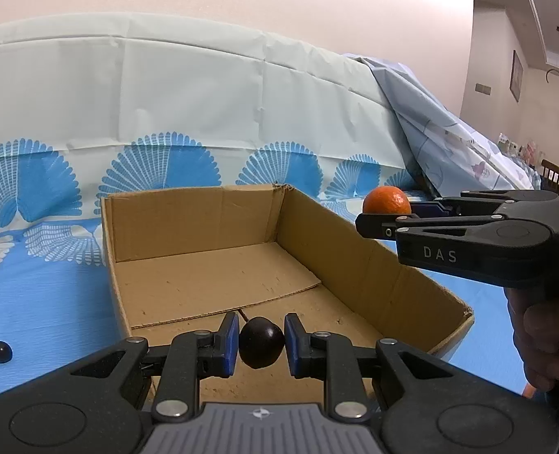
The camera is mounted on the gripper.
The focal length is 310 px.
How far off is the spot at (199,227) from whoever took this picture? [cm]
42.8 centimetres.
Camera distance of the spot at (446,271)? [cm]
13.6 centimetres.
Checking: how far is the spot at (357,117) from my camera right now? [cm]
86.9 centimetres.
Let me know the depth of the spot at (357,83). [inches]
33.3 inches.
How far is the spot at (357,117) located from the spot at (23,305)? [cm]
92.7 centimetres.
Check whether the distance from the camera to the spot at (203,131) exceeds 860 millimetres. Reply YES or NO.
NO.
